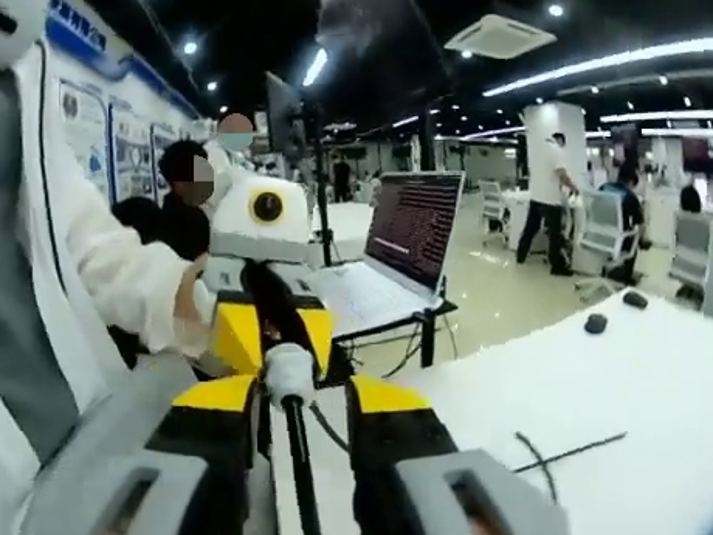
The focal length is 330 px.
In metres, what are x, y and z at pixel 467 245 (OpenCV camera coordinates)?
(1.664, -0.293, 4.685)

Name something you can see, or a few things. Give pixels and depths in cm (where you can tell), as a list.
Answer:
- cable (304, 481)
- gland (287, 372): 12.6 cm

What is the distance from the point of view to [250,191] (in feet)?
0.751

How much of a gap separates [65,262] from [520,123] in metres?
6.483

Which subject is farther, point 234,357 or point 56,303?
point 56,303

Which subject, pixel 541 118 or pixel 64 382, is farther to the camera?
pixel 541 118

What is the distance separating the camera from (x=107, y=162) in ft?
6.173

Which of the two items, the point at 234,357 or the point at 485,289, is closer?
the point at 234,357

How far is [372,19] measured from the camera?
0.454 m

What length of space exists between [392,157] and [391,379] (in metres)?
4.425

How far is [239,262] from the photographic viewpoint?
23.3cm

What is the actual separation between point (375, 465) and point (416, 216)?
641 mm

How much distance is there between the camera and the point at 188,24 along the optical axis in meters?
2.361

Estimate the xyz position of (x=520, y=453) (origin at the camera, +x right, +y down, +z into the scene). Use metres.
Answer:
(0.256, 0.282, 0.389)

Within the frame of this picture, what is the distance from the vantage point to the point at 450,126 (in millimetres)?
5320

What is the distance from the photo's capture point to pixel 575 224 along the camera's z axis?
2.999 meters

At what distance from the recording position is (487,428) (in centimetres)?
45.7

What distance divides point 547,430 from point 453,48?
3641 mm
